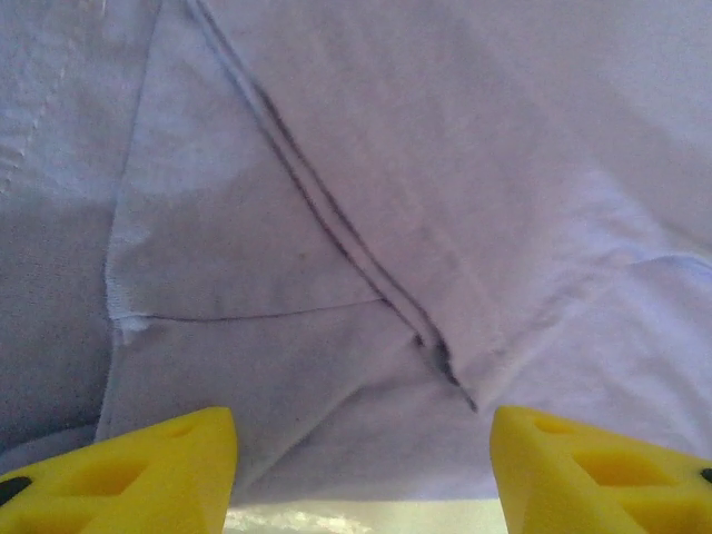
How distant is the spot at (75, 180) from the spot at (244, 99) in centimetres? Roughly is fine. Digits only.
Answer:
5
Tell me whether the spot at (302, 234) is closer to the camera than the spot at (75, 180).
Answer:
No.
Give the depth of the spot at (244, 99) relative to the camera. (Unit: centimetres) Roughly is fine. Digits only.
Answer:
12
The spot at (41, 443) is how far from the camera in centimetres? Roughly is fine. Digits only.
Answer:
10
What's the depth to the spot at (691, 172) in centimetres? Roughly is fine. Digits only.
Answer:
21
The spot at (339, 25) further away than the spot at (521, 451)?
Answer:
Yes.
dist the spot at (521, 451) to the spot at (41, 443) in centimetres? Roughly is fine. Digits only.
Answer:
11
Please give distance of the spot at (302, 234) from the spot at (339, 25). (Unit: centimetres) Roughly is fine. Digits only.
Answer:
6
